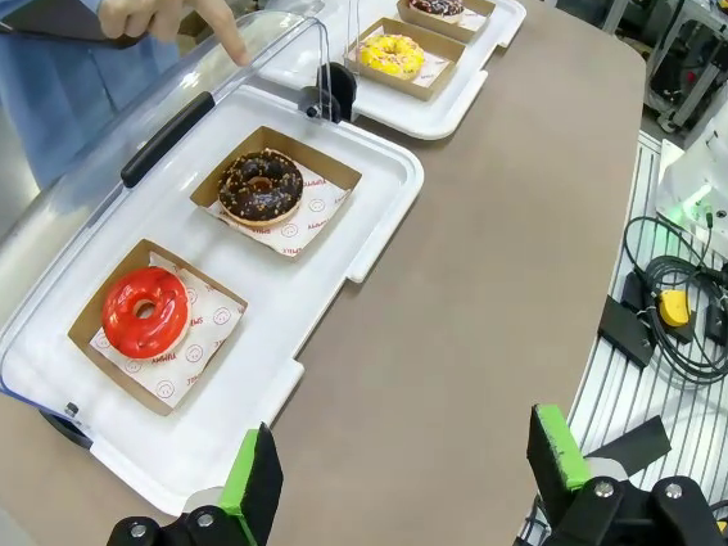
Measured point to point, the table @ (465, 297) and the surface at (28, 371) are 0.473 metres apart.
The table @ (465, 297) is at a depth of 0.518 metres.
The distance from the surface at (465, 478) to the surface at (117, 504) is 0.329 metres.
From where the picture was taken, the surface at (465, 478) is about 0.412 metres away.
